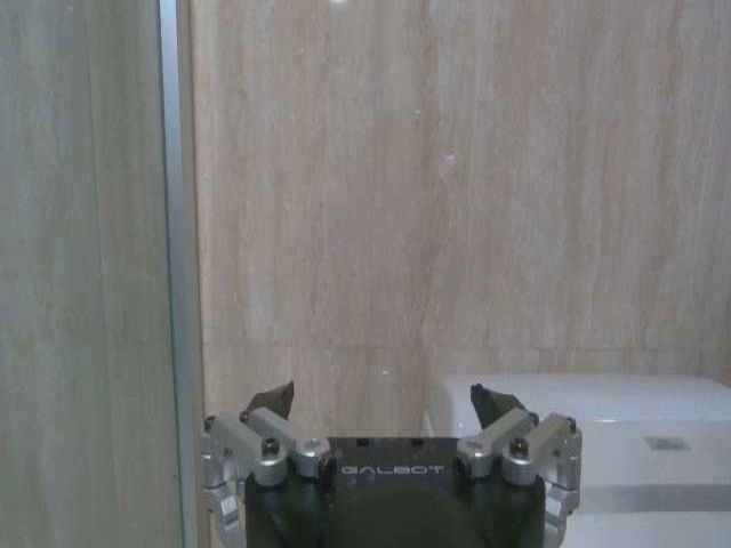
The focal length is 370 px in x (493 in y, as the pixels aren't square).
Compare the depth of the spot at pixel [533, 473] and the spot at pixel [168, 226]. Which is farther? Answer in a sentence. That would be the spot at pixel [168, 226].
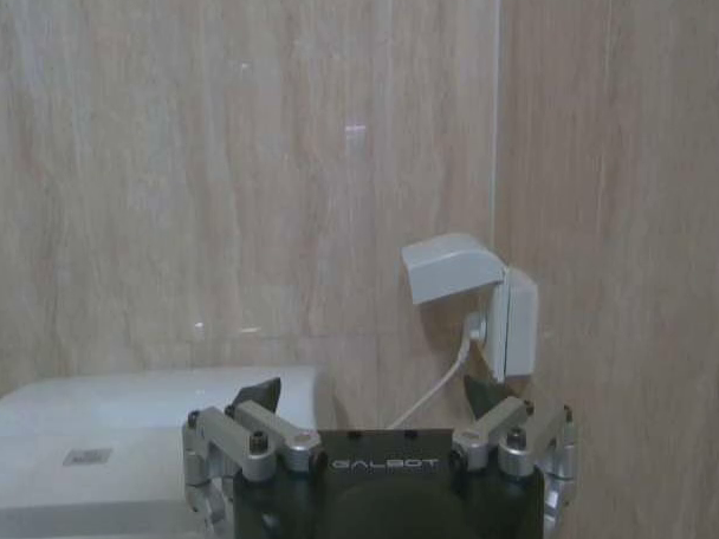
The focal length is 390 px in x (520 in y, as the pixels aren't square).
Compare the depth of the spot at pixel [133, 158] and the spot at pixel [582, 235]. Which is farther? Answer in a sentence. That would be the spot at pixel [133, 158].
